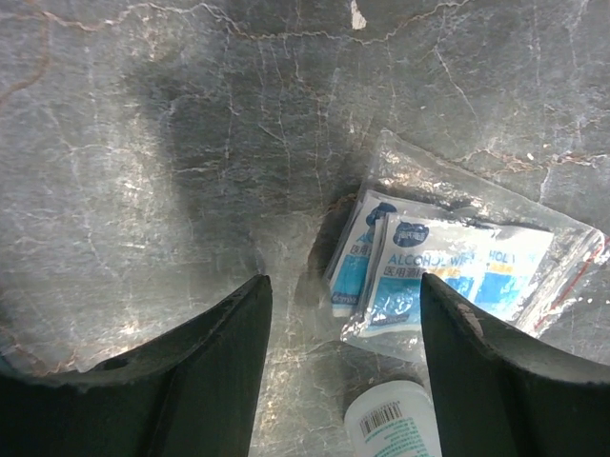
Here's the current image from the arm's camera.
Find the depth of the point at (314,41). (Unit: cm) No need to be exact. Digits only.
12
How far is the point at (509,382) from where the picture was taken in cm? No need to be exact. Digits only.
6
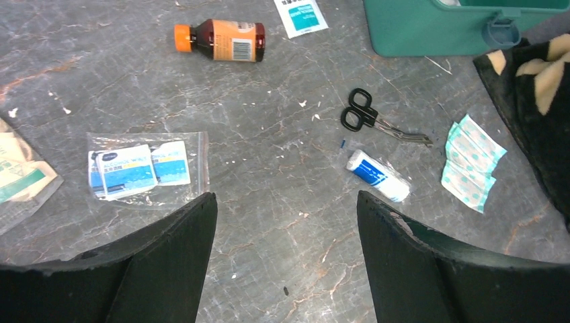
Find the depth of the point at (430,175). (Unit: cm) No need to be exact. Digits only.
42
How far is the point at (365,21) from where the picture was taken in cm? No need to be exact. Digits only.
42
